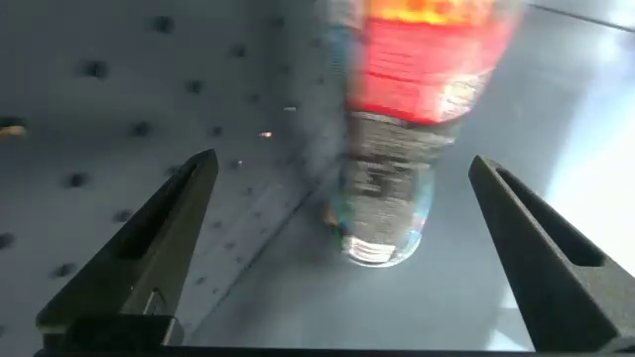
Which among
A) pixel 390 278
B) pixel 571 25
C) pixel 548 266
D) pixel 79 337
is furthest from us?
pixel 571 25

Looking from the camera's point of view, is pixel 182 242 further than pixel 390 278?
No

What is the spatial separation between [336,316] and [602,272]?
13.9cm

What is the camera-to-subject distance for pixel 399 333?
18.4 cm

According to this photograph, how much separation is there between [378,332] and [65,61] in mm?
184

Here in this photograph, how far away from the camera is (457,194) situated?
0.241 meters

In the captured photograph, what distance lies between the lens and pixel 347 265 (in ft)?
0.692

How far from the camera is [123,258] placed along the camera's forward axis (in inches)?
3.14

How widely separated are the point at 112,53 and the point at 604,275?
0.141 meters

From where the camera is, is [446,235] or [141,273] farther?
[446,235]

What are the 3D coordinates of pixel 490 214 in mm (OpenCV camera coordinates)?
(59, 11, 112)

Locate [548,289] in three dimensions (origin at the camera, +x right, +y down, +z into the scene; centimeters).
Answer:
(5.8, 2.7, 8.2)

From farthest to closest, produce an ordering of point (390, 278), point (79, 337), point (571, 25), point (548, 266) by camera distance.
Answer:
1. point (571, 25)
2. point (390, 278)
3. point (548, 266)
4. point (79, 337)

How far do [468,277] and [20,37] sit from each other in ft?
0.751

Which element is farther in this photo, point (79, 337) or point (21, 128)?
point (21, 128)

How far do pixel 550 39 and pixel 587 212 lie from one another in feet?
0.799

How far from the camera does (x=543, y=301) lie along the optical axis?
8.5 centimetres

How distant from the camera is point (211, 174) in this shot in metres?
0.122

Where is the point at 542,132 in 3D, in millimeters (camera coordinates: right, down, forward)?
(194, -44, 282)

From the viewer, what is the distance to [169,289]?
0.088 meters

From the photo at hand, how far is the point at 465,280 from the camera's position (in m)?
0.203

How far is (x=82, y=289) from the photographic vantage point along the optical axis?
7.0 cm

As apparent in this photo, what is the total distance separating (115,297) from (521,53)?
425mm
